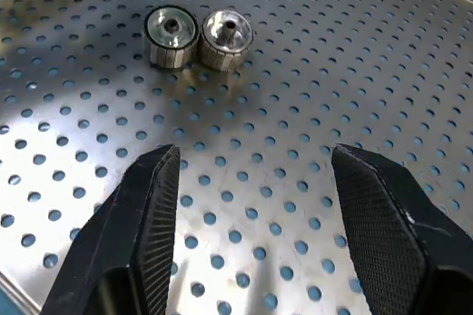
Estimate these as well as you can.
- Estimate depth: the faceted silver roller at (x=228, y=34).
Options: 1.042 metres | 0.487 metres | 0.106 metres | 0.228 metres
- 0.228 metres
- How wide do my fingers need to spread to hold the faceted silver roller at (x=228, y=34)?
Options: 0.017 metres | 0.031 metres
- 0.031 metres
